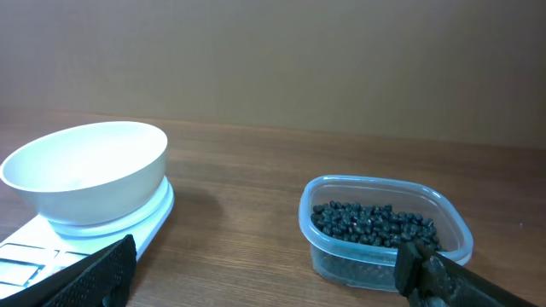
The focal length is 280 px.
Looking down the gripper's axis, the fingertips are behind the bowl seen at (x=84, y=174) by 0.26 metres.
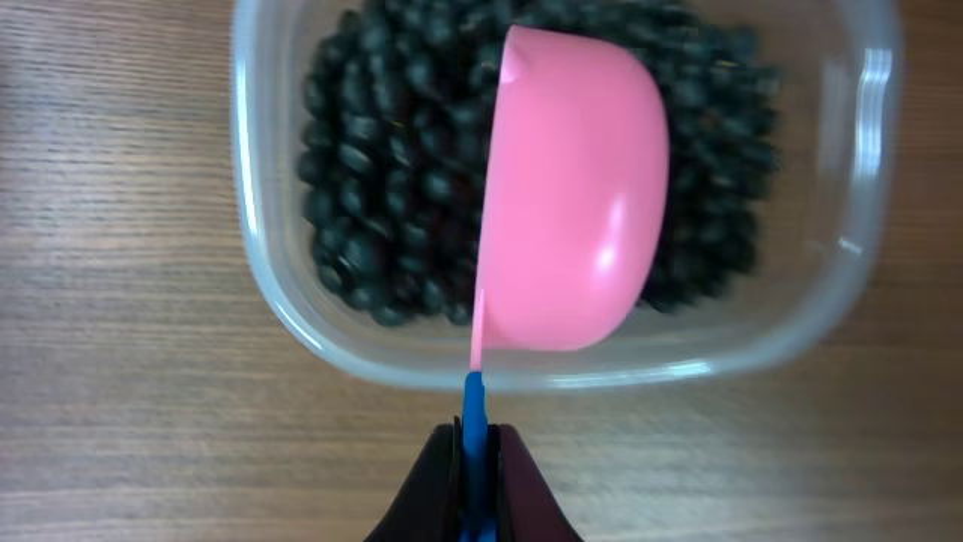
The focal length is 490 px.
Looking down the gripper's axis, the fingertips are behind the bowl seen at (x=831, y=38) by 0.15 metres.
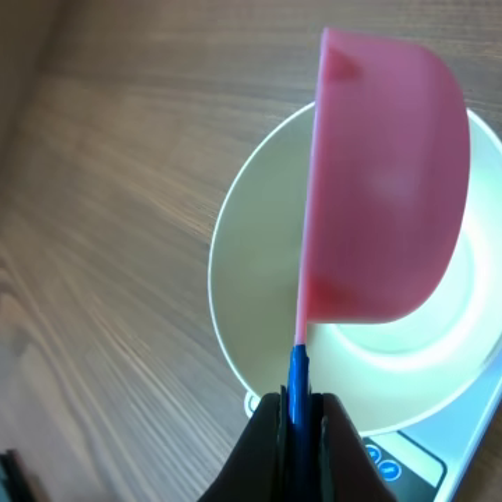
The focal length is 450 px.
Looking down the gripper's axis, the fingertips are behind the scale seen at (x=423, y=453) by 0.11 metres.
